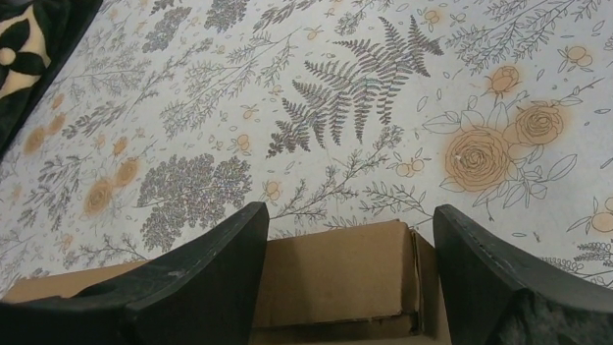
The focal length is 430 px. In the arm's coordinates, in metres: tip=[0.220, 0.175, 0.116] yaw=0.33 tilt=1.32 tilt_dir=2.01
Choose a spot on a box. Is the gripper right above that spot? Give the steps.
Box: pixel (350, 304)
Going straight down, the gripper lands at: (438, 270)
Offset right in the image ≈ 0.002 m
Offset up in the image ≈ -0.030 m
Image right, in the arm's axes = (cos(yaw), sin(yaw)) = (cos(0.33), sin(0.33)) = (0.946, 0.324)
Image up, in the arm's axes = (-sin(yaw), cos(yaw)) = (-0.324, 0.946)
Move = offset right × image right + offset up × image up = 0.002 × (0.946, 0.324) + (-0.030) × (-0.324, 0.946) = (0.012, -0.028) m
New position = tip + move = (0.220, 0.175) + (0.012, -0.028) = (0.232, 0.147) m
Length of the move = √(0.012² + (-0.028)²) = 0.030 m
Lined up (within 0.02 m)? 0.030 ≥ 0.02, so no
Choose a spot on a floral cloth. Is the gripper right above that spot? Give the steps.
Floral cloth: pixel (359, 73)
Going straight down, the gripper lands at: (438, 270)
Offset right in the image ≈ -0.049 m
Offset up in the image ≈ 0.154 m
Image right, in the arm's axes = (cos(yaw), sin(yaw)) = (cos(0.33), sin(0.33)) = (0.946, 0.324)
Image up, in the arm's axes = (-sin(yaw), cos(yaw)) = (-0.324, 0.946)
Move = offset right × image right + offset up × image up = -0.049 × (0.946, 0.324) + 0.154 × (-0.324, 0.946) = (-0.096, 0.130) m
New position = tip + move = (0.220, 0.175) + (-0.096, 0.130) = (0.124, 0.305) m
Length of the move = √((-0.096)² + 0.130²) = 0.162 m
Lined up (within 0.02 m)? 0.162 ≥ 0.02, so no
